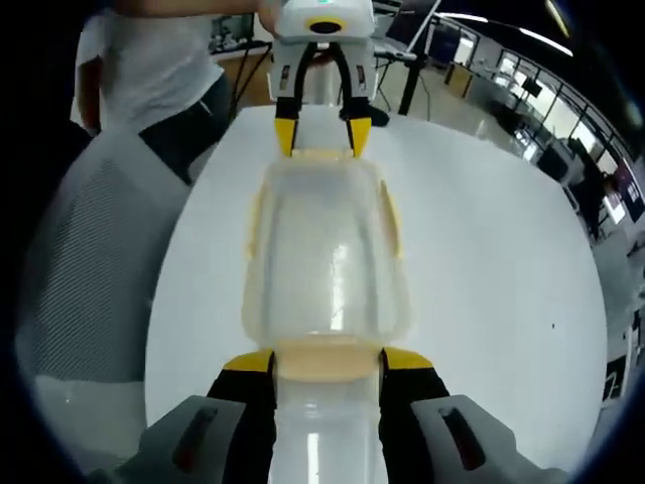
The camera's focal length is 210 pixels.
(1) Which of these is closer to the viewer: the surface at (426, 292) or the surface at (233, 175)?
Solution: The surface at (426, 292)
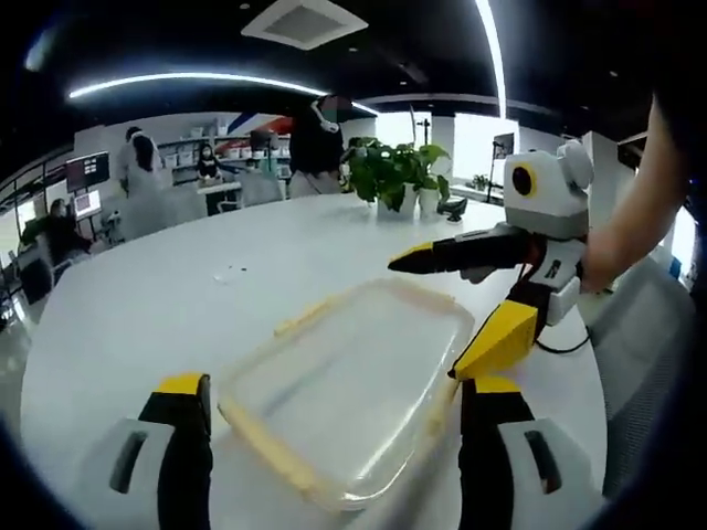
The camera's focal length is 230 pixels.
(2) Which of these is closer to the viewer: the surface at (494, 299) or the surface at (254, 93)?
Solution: The surface at (494, 299)
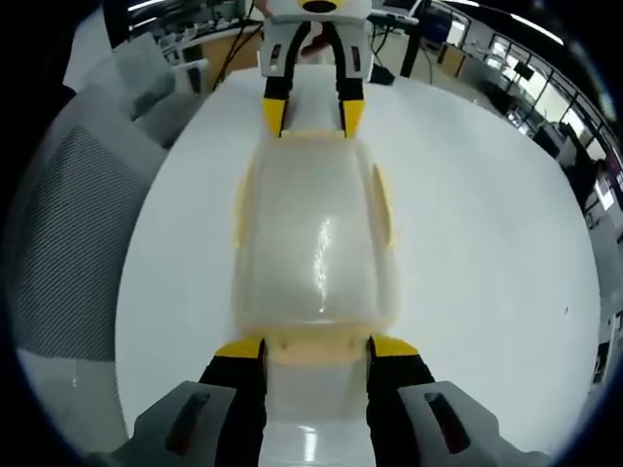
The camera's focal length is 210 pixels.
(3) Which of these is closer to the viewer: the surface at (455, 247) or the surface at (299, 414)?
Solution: The surface at (299, 414)
